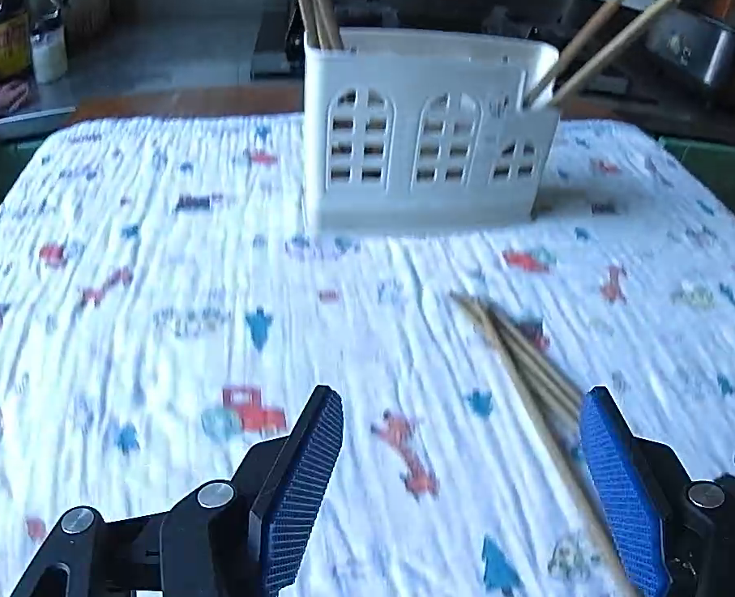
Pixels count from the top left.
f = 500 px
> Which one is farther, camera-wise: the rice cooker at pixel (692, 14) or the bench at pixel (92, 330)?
the rice cooker
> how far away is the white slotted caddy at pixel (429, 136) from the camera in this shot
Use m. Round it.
around 0.33m
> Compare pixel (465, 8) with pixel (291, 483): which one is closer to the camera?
pixel (291, 483)
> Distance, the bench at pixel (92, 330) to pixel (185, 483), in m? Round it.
around 0.13m
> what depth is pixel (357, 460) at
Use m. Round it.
around 0.25m
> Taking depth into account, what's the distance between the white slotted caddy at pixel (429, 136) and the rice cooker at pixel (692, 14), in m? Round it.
around 0.93m
